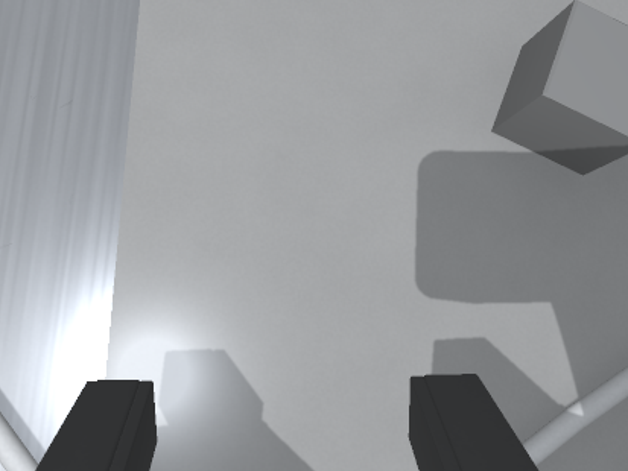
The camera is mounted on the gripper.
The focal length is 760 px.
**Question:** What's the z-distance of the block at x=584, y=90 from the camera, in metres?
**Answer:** 0.161

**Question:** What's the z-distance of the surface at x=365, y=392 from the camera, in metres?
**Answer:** 0.163

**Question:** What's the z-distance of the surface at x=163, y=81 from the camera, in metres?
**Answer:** 0.166

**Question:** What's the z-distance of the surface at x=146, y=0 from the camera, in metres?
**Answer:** 0.169

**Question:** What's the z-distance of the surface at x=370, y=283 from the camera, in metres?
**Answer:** 0.168

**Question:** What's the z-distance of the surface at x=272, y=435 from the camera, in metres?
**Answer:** 0.157

